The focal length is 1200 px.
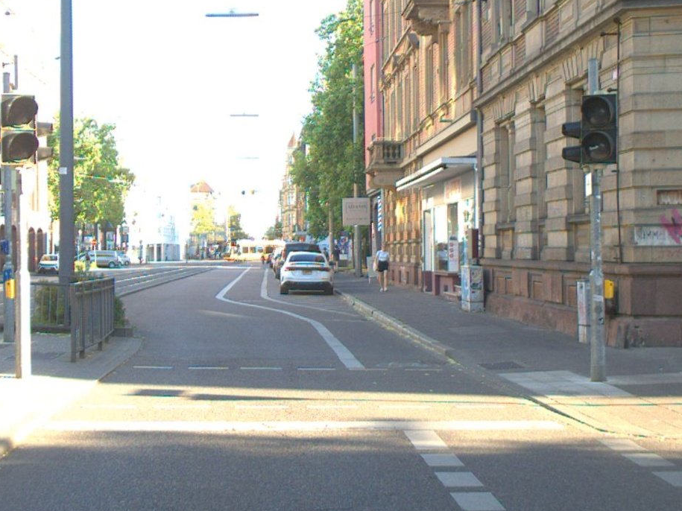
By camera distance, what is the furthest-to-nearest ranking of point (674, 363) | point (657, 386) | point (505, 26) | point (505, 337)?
point (505, 26), point (505, 337), point (674, 363), point (657, 386)

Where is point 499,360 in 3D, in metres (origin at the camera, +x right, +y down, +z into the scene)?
(2.14, 1.36, 16.40)

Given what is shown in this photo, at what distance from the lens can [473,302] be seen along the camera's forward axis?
27902 millimetres

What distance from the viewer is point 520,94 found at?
25.0 m

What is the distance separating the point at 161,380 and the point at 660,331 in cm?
733

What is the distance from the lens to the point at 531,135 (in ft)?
78.4

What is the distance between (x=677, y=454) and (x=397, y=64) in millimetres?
37761

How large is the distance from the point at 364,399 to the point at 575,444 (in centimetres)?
310

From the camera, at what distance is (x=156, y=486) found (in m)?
7.51

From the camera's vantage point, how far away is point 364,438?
9.40 metres

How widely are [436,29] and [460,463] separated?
94.2 feet

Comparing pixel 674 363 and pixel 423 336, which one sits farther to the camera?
pixel 423 336

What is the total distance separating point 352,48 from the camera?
69234 millimetres

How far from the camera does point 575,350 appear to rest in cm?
1694

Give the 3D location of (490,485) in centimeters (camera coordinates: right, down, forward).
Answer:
(93, 137, 759)

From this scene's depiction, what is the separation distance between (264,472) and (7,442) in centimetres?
216

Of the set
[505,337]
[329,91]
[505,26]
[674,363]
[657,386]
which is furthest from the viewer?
[329,91]

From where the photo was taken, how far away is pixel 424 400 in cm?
1190

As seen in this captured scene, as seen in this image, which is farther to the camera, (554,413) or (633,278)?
(633,278)

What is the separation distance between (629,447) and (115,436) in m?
3.93

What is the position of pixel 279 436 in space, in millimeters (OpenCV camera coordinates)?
(-491, 1362, 9492)

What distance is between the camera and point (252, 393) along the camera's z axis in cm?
1253
